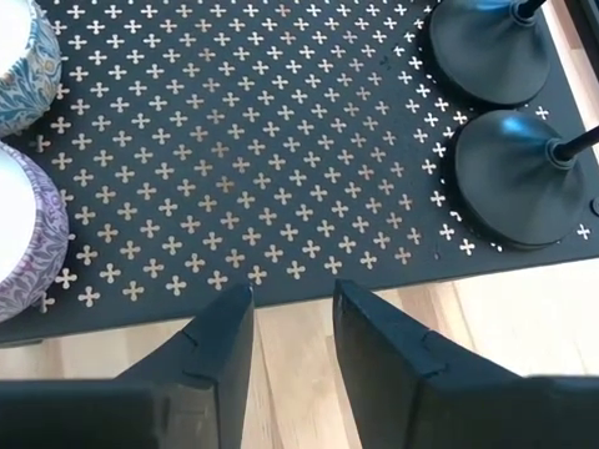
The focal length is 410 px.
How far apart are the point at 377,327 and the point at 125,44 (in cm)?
16.8

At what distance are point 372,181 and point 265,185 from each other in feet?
0.16

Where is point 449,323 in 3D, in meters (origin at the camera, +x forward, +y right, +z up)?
(0.330, 0.117, -0.078)

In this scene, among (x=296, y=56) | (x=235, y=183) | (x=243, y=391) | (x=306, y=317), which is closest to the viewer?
(x=243, y=391)

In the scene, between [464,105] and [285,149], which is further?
[464,105]

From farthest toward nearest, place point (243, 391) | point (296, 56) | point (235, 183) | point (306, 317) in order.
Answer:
point (306, 317), point (296, 56), point (235, 183), point (243, 391)

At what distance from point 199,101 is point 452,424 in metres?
0.16

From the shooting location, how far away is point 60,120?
15.8cm

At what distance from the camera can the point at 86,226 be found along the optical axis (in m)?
0.15

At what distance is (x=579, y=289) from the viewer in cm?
37.0

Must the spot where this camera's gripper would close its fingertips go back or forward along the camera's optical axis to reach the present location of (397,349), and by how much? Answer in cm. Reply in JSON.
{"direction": "back", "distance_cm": 3.9}

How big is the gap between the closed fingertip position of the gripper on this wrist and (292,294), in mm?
54

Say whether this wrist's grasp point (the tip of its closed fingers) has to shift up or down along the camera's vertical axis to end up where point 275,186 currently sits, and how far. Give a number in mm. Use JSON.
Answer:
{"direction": "up", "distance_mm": 36}

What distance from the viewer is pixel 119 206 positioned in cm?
15.4

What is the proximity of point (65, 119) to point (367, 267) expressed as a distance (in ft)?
0.46

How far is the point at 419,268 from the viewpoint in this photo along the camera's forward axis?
7.07 inches

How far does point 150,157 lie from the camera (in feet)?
0.54

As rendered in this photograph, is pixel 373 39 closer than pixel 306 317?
Yes

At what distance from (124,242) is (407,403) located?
0.12 m

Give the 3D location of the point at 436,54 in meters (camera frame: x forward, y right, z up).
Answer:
(0.207, 0.067, 0.084)

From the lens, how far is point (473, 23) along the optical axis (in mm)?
207

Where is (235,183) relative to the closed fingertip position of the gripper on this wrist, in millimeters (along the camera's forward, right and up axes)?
(60, -27, 36)

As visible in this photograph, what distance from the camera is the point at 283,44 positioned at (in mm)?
195

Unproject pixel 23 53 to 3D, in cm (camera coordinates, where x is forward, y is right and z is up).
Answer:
(12.5, -9.1, 5.7)

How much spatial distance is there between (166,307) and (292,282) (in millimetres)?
50

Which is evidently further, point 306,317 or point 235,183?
point 306,317

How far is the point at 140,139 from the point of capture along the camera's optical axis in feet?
0.54
